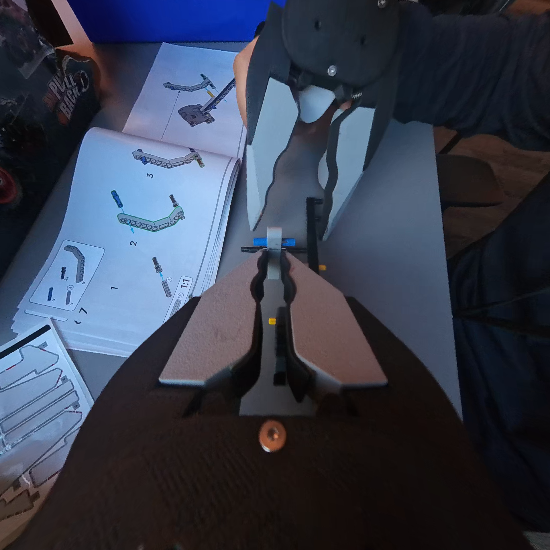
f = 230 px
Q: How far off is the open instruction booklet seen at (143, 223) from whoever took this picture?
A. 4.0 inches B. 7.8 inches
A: B
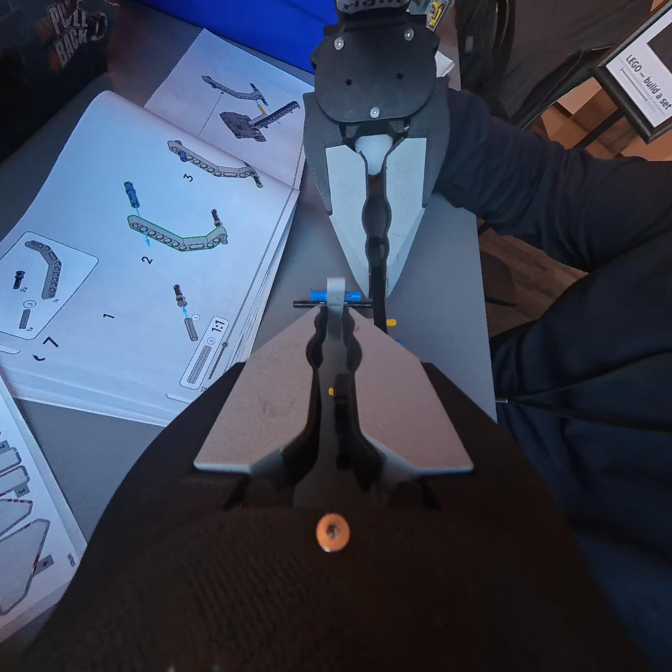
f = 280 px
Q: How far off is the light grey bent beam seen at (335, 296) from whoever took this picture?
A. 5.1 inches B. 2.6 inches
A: A
